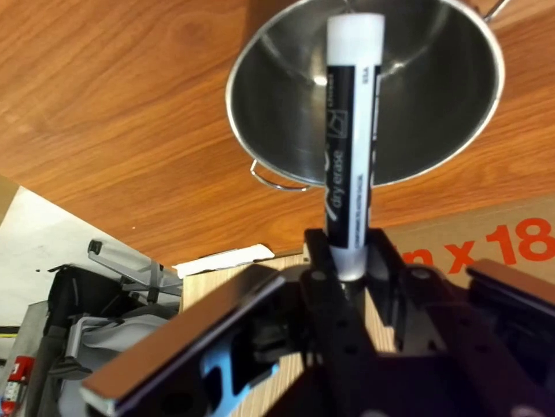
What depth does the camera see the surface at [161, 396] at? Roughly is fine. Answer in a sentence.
From where the picture was taken, the surface at [161, 396] is about 8 cm away.
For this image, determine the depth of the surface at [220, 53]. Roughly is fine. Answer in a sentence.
The distance from the camera to the surface at [220, 53] comes out to 22 cm.
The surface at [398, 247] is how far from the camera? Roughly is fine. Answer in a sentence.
In camera coordinates, the surface at [398, 247] has a depth of 34 cm.
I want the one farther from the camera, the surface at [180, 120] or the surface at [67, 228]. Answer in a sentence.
From the camera's viewpoint, the farther of the surface at [180, 120] and the surface at [67, 228] is the surface at [67, 228].
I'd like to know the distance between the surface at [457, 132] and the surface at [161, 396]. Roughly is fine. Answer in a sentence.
The Euclidean distance from the surface at [457, 132] to the surface at [161, 396] measures 14 cm.
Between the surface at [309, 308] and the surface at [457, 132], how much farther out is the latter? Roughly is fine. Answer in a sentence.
Behind the surface at [309, 308], at a greater camera distance, sits the surface at [457, 132], by 6 cm.
